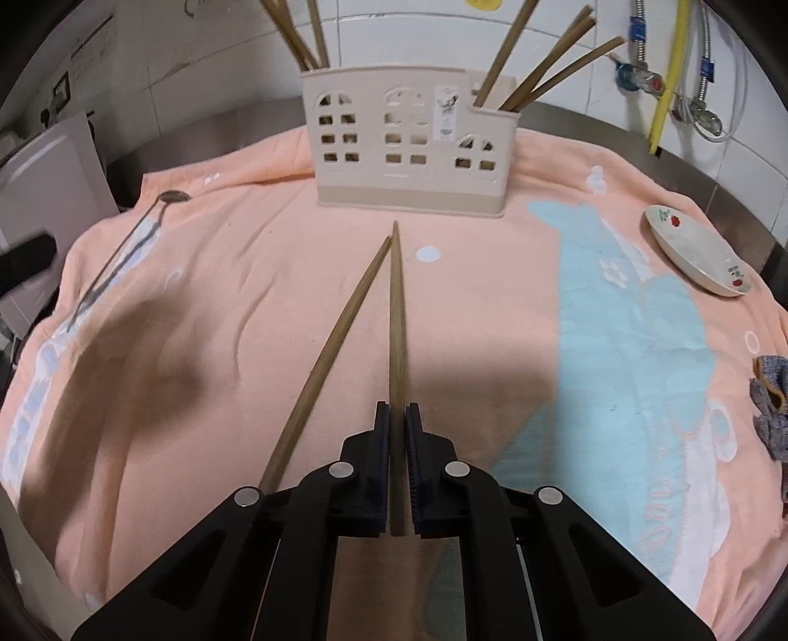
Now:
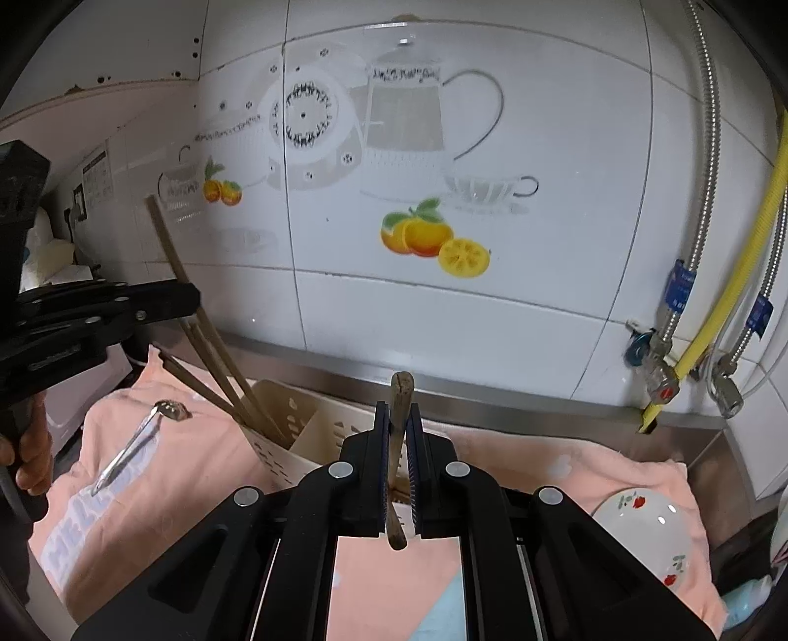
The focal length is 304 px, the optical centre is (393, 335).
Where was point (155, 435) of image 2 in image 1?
[156, 232]
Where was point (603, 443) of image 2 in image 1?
[625, 158]
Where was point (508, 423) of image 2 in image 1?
[544, 125]
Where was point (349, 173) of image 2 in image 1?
out of view
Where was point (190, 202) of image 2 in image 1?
[227, 0]
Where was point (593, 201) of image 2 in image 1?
out of view
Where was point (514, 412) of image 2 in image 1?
[546, 113]
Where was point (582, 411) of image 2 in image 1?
[599, 122]
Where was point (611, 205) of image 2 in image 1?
out of view
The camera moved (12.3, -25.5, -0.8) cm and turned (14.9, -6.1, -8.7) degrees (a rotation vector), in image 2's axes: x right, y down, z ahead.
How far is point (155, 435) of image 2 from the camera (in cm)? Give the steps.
In image 1: (156, 232)
Lens distortion: too large to triangulate
Depth ≈ 35.6 cm
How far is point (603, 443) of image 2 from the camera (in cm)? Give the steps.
In image 1: (625, 158)
Lens distortion: too large to triangulate
Depth ≈ 29.6 cm
